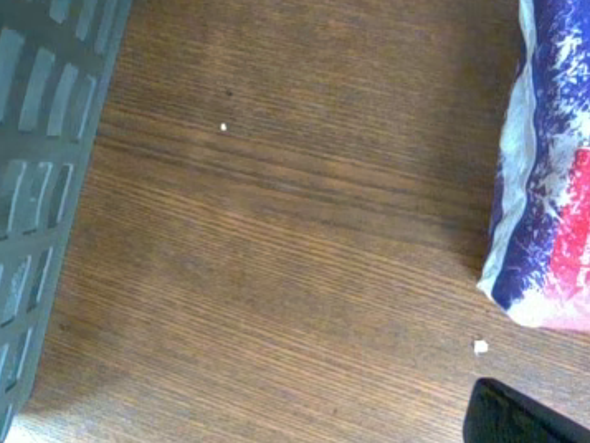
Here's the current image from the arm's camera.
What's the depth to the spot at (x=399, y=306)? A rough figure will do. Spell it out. twenty-six centimetres
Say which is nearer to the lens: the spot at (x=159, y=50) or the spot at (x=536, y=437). the spot at (x=536, y=437)
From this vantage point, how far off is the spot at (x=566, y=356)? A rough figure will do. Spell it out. twenty-five centimetres
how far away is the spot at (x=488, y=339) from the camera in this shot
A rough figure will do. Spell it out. twenty-six centimetres
